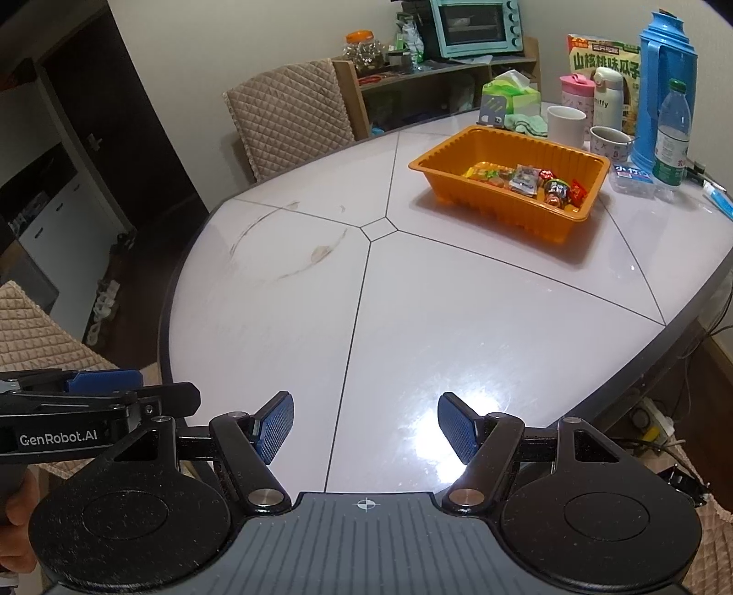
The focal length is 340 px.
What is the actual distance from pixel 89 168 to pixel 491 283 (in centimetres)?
336.4

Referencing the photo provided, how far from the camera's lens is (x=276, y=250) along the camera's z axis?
0.540 m

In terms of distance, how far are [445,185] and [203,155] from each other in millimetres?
1323

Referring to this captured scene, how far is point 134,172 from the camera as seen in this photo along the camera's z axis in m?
2.303

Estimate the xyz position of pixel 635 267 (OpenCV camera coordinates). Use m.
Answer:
(0.363, -0.066, 0.353)

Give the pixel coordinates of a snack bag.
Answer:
(604, 58)

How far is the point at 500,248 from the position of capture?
0.429 metres

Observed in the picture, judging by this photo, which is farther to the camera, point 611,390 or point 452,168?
point 452,168

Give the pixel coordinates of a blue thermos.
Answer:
[664, 87]

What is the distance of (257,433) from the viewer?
0.307 feet

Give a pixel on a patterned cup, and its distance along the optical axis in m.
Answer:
[604,139], 0.448 m

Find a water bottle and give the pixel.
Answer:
(672, 137)

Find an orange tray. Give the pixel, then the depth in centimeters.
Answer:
(486, 201), 44.5 centimeters

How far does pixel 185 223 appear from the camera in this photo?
7.695 ft

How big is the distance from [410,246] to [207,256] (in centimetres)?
38.2

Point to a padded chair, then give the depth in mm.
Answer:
(289,115), 1140 mm

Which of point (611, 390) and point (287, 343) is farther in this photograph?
point (287, 343)

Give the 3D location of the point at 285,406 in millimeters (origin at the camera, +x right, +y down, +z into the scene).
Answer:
(-29, 33, 119)

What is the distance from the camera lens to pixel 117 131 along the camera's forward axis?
78.32 inches

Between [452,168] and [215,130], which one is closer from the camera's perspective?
[452,168]

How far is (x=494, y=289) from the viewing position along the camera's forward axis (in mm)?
388

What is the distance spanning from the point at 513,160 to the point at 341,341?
17.83 inches

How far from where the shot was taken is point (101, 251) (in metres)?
2.185
